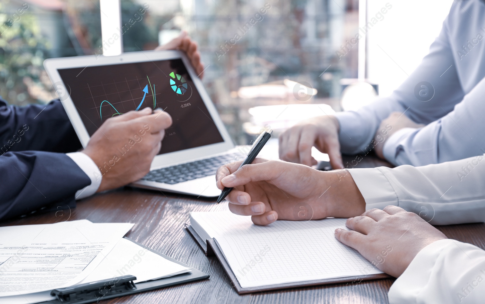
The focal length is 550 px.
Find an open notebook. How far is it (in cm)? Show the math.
Position in the image: (281, 252)
Opposite edges: (189, 230), (387, 275)
Apparent span = sqrt((387 - 189)**2 + (275 - 230)**2) = 203 px
True span ~ 21.3 cm
Depth = focal length * true span / apparent span = 550 * 21.3 / 203 = 57.7 cm
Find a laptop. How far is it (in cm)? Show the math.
Position in the image: (152, 91)
Opposite edges: (48, 59), (229, 162)
Apparent span = sqrt((229 - 48)**2 + (162 - 59)**2) = 208 px
True span ~ 35.3 cm
Depth = focal length * true span / apparent span = 550 * 35.3 / 208 = 93.3 cm
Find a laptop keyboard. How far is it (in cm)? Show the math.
Position in the image: (190, 169)
Opposite edges: (142, 179), (242, 156)
Apparent span = sqrt((242 - 142)**2 + (179 - 156)**2) = 103 px
True span ~ 16.9 cm
Depth = focal length * true span / apparent span = 550 * 16.9 / 103 = 90.2 cm
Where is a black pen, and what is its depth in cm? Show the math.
Position in the image: (249, 157)
Opposite edges: (216, 203), (269, 130)
Apparent span = sqrt((269 - 216)**2 + (203 - 130)**2) = 90 px
True span ~ 11.1 cm
Depth = focal length * true span / apparent span = 550 * 11.1 / 90 = 67.8 cm
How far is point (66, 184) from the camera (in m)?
0.748
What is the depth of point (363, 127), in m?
1.060
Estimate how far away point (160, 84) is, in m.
0.932
